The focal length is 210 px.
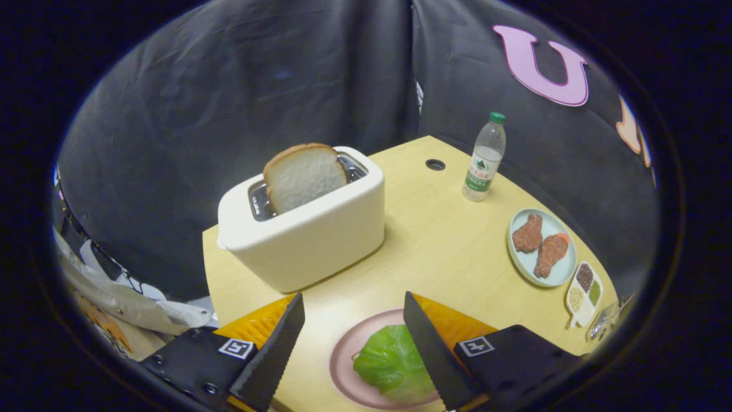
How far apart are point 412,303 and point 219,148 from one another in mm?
701

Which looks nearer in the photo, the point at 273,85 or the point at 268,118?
the point at 273,85

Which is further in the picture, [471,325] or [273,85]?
[273,85]

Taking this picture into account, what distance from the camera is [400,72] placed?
560 millimetres

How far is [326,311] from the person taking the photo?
0.914 feet

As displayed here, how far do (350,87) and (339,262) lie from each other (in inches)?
24.61

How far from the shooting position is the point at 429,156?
0.594 metres

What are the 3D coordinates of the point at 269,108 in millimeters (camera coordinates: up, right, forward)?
(351, -294, 525)

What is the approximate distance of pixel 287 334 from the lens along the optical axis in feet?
0.283

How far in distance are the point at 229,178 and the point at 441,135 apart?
0.775m

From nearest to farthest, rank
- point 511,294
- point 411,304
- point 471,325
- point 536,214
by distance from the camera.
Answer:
point 471,325 → point 411,304 → point 511,294 → point 536,214

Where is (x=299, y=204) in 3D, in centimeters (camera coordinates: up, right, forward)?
(0.3, -7.8, 23.6)

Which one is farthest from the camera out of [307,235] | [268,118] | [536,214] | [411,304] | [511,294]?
[268,118]

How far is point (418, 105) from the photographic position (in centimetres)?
67.1

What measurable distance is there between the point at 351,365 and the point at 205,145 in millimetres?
739

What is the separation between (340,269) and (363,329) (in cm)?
12.2

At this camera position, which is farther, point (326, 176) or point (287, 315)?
point (326, 176)

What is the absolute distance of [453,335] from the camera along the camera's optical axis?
7.5cm

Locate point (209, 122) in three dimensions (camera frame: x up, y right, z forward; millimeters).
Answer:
(304, -472, 447)

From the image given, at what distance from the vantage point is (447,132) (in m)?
0.672

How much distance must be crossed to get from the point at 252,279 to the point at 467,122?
0.786 metres

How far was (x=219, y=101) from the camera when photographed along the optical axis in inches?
16.57

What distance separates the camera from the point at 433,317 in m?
0.096
